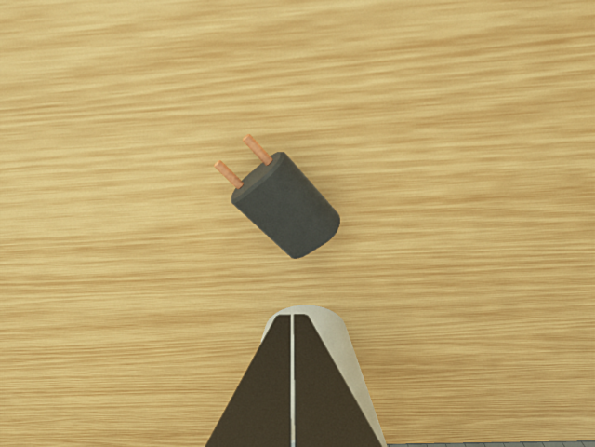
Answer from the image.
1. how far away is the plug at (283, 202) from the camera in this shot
Somewhere near 5.1 in.
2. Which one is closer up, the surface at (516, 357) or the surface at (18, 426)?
The closer one is the surface at (516, 357).
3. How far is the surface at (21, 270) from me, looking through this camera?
Close to 7.5 in.
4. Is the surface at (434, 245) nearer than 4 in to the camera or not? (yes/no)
no
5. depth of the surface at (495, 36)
4.6 in or so.
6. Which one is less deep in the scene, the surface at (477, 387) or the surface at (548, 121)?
The surface at (548, 121) is closer.
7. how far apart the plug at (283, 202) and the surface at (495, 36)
The distance is about 4.3 in.
